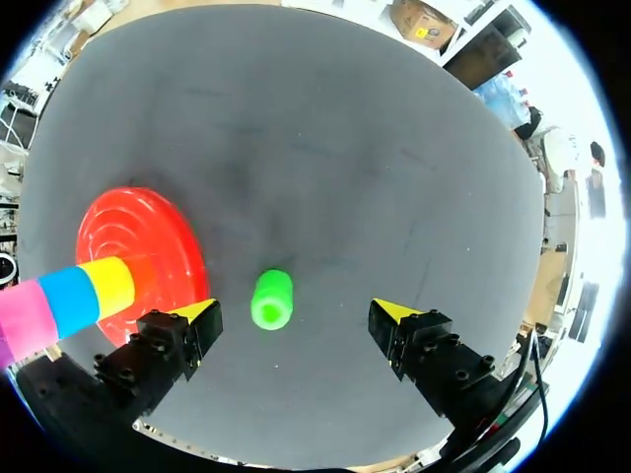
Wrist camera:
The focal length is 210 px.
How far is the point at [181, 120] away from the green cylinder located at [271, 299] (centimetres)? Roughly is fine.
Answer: 18
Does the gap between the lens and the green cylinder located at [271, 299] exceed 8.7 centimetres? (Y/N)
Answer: Y
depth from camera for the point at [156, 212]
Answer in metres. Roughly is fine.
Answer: 0.13
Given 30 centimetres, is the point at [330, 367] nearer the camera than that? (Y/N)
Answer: Y
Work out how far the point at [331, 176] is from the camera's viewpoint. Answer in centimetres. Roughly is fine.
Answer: 17
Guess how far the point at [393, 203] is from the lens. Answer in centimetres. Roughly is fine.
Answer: 17
